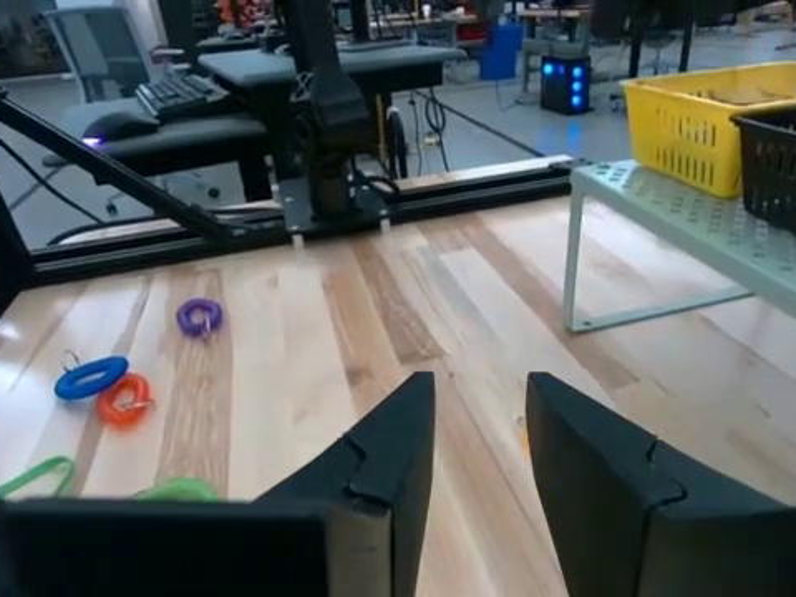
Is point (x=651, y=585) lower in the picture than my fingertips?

Yes

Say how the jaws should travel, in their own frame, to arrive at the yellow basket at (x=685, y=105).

Right 14.2 cm, up 5.3 cm and forward 24.8 cm

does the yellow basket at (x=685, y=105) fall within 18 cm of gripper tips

No

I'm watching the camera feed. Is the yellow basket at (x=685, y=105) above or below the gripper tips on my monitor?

Above

